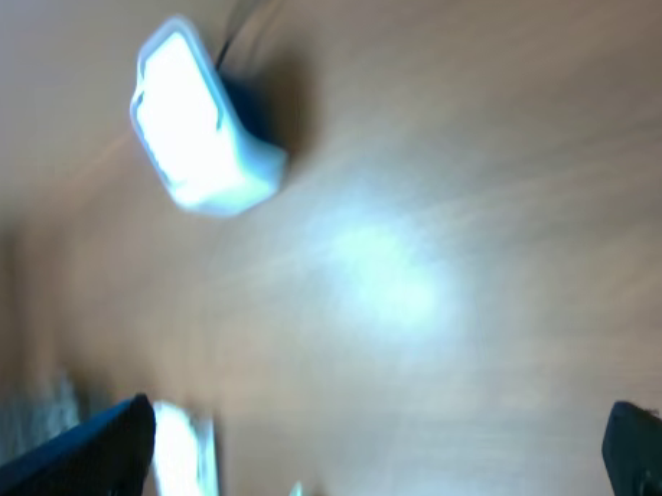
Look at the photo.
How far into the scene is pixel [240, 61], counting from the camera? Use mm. 467
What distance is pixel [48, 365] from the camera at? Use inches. 34.1
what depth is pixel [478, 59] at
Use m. 0.300
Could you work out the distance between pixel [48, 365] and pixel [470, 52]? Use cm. 87.8
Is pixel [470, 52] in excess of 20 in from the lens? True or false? False.
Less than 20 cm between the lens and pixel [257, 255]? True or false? False.
